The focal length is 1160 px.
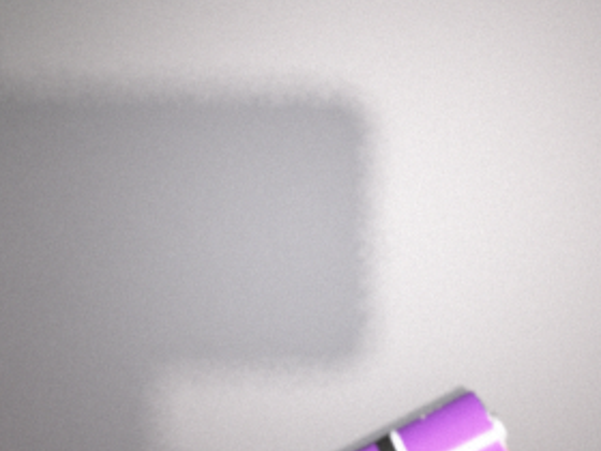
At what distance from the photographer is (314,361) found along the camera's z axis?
19.3 cm

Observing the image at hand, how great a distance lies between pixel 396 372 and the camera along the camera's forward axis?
0.193 metres

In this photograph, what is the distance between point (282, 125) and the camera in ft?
0.631

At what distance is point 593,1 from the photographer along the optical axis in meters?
0.192

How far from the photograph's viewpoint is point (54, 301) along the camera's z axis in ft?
0.634

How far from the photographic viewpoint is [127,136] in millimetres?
193

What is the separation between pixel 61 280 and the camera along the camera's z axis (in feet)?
0.633
